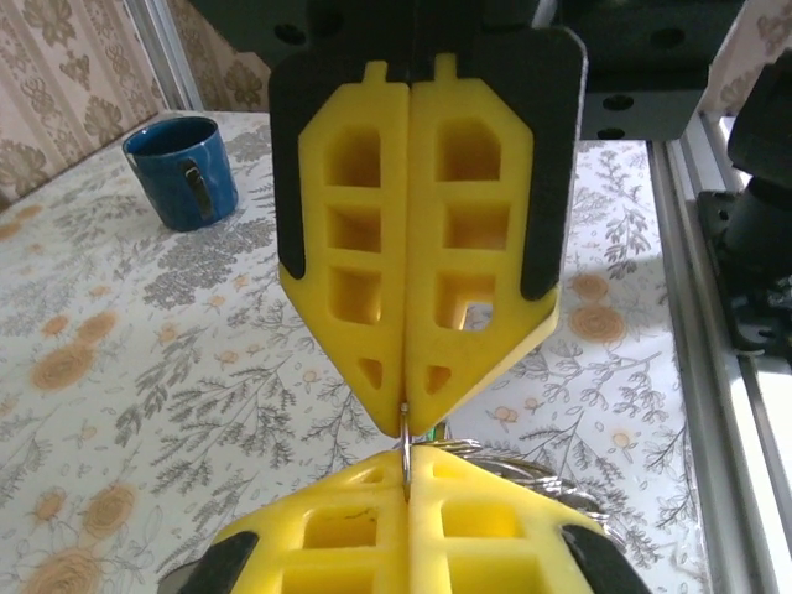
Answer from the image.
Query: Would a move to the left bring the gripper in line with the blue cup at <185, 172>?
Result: Yes
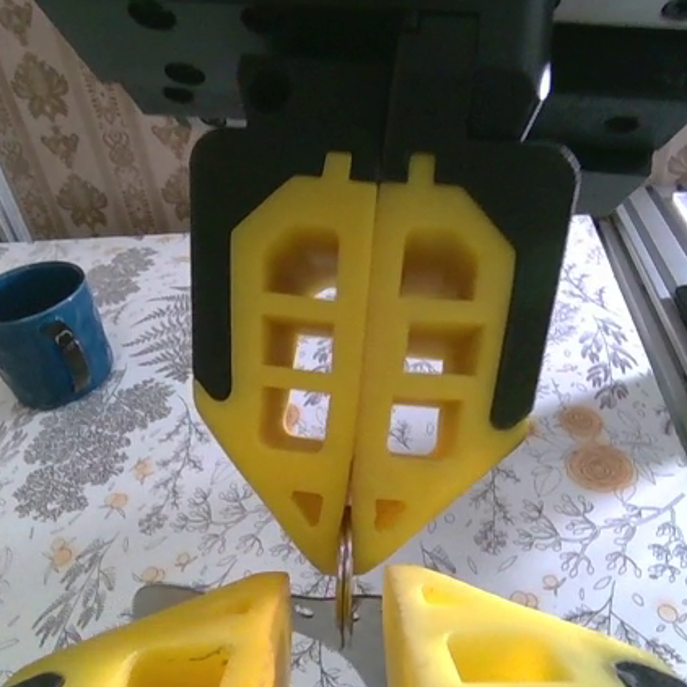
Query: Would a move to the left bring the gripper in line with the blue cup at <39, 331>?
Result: Yes
